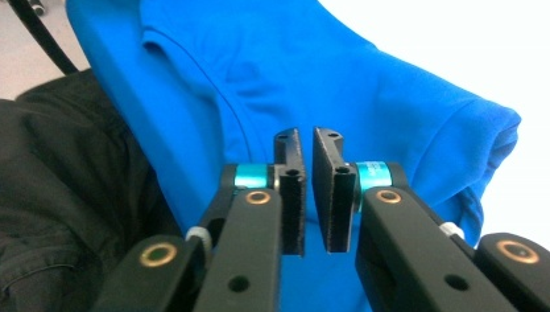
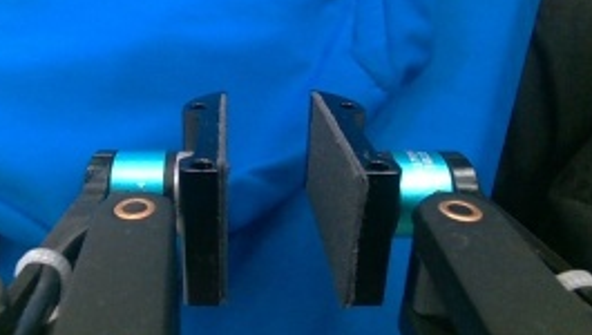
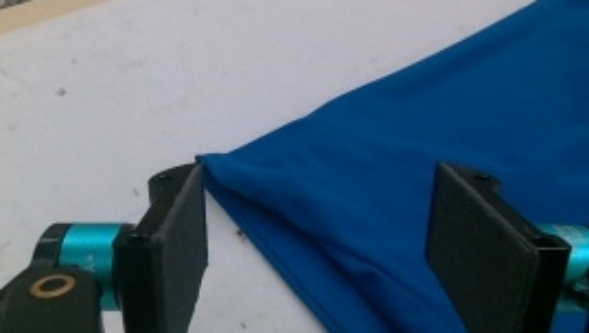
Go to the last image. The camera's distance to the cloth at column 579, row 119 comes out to 269 millimetres.
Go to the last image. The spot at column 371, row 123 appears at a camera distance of 260 millimetres.
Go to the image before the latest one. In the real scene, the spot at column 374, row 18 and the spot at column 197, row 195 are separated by 98 millimetres, point to point.
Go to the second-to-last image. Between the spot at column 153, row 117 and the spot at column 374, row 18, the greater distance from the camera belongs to the spot at column 374, row 18.
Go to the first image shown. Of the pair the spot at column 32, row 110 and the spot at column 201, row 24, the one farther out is the spot at column 32, row 110.
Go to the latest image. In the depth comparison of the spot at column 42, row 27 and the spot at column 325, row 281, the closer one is the spot at column 325, row 281.
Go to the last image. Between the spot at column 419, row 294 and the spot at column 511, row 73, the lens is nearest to the spot at column 419, row 294.
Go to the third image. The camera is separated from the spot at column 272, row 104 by 278 millimetres.
